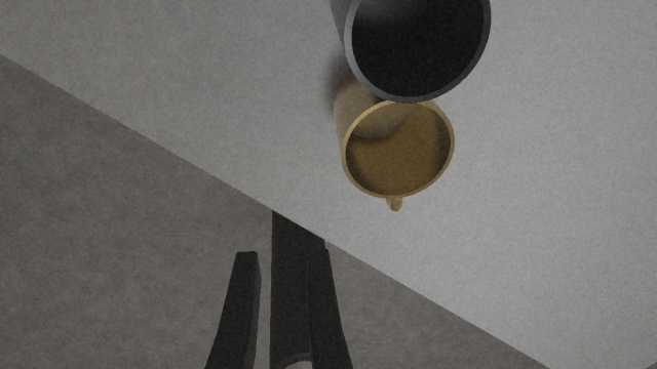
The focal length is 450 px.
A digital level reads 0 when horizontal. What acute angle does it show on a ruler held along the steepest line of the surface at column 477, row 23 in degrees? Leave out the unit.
90
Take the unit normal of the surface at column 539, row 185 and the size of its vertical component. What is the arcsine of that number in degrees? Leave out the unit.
90
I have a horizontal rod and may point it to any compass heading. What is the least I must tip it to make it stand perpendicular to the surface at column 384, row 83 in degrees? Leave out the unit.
0
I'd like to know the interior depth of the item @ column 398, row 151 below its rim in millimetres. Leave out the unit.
85
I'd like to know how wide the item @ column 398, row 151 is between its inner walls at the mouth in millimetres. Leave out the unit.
74
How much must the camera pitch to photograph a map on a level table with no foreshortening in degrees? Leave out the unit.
34
